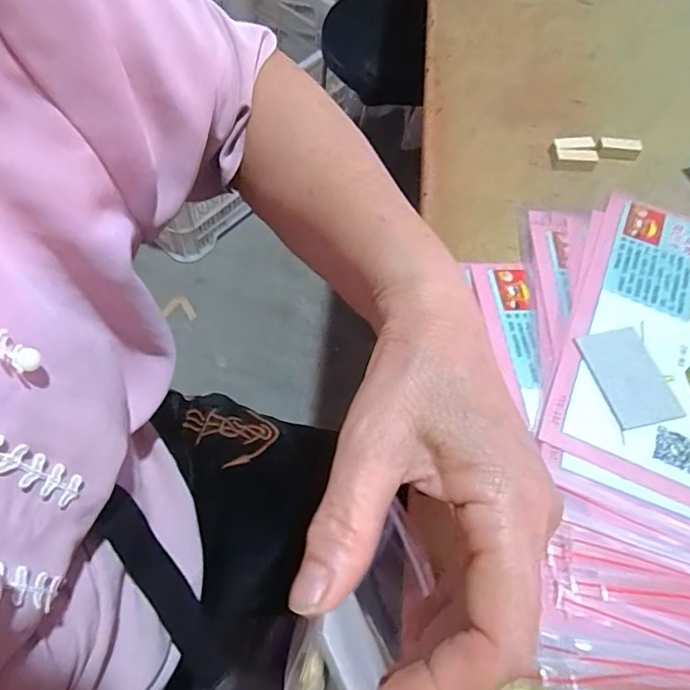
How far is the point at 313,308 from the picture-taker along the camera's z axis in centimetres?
124.5

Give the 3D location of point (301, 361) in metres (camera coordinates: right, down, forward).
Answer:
(-0.104, 0.039, 1.141)

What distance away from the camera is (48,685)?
0.830 ft

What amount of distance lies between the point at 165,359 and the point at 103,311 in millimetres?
49

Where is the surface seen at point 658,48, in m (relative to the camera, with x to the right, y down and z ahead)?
(0.274, -0.262, 0.510)

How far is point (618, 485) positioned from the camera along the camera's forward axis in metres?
0.295

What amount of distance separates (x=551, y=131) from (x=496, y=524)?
37.4 cm

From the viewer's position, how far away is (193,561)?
1.179 ft

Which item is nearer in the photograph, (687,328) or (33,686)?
(33,686)

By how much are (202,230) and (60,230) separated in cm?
102.3

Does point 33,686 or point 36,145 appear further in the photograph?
point 33,686

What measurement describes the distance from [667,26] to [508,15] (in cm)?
14.2

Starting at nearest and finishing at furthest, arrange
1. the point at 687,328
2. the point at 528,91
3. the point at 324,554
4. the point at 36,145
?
the point at 324,554 → the point at 36,145 → the point at 687,328 → the point at 528,91

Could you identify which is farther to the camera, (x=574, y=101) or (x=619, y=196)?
(x=574, y=101)

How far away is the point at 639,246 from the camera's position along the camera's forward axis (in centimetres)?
38.4

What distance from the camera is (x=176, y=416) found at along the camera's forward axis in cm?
42.4

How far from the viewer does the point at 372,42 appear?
1.069 meters

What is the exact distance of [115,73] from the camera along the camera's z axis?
0.694ft

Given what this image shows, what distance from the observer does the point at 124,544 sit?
11.71 inches

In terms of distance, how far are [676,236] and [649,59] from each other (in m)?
0.213

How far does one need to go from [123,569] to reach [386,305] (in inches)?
8.83

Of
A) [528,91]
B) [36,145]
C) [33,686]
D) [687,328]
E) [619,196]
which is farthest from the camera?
[528,91]

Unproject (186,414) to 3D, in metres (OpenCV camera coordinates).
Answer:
(-0.133, 0.058, 0.421)
